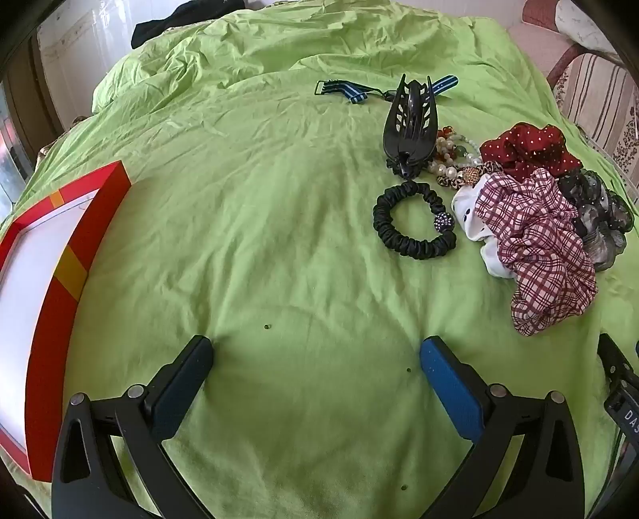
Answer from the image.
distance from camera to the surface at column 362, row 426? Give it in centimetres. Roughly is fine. The camera is 8 cm from the surface at column 362, row 426.
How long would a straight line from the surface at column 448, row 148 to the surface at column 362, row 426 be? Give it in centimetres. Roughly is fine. The distance is about 23 cm.
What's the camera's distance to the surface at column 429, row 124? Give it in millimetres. I'd say 159 mm.
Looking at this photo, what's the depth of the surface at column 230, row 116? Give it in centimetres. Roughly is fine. Roughly 24 cm.
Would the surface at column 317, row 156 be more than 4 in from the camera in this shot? yes
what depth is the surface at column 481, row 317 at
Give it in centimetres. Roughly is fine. About 10 cm from the camera.
